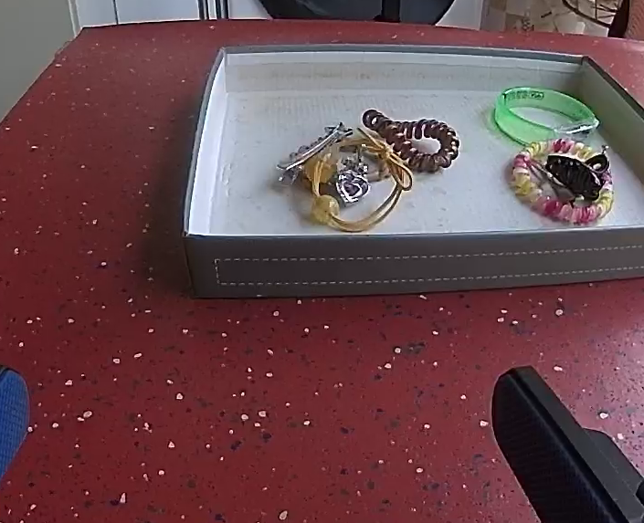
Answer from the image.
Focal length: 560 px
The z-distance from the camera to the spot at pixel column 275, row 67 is 39.1 cm.
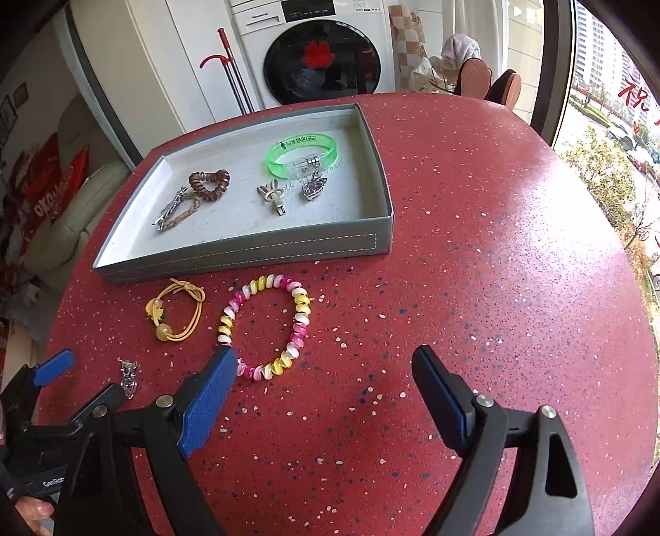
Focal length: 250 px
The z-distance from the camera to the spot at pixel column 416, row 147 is 24.5 cm.
